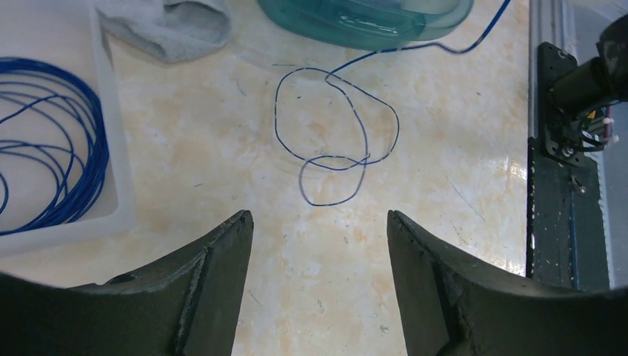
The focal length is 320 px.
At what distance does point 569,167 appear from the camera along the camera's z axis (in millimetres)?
427

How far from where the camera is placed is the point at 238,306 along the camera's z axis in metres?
0.13

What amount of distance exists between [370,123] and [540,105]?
277 millimetres

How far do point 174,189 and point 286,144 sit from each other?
4.23 inches

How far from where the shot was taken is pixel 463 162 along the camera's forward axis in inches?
14.78

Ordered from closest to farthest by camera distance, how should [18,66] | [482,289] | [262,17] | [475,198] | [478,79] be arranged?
[482,289] → [18,66] → [262,17] → [475,198] → [478,79]

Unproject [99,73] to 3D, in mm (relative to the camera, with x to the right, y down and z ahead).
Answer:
(-158, -75, 228)

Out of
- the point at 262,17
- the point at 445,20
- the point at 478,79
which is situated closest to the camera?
the point at 445,20

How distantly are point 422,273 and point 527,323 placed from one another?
0.05 metres

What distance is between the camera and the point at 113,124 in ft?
0.86

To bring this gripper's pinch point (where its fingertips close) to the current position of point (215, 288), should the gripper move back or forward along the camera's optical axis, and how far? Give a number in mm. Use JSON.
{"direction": "back", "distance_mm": 51}

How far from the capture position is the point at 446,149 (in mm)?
372

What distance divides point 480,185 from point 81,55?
1.376 ft

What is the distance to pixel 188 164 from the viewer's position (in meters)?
0.27

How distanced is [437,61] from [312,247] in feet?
0.96

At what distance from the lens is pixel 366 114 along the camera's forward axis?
0.35 meters

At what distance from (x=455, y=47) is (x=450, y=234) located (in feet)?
0.85

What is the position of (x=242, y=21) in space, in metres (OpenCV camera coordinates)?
(-0.080, -0.163, 0.332)

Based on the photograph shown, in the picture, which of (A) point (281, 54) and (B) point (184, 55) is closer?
(B) point (184, 55)

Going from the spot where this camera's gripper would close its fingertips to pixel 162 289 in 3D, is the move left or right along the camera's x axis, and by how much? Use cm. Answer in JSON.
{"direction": "left", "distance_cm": 3.3}

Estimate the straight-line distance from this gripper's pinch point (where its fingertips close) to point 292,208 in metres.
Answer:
0.14

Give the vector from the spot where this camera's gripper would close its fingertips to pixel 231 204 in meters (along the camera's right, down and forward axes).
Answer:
(-0.075, 0.003, 0.126)

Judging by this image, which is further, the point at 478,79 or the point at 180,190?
the point at 478,79

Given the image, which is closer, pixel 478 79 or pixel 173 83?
pixel 173 83

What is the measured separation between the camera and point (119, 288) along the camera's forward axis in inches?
2.39

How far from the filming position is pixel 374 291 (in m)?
0.29

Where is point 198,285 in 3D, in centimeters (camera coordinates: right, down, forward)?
(-3.2, 2.9, 8.6)
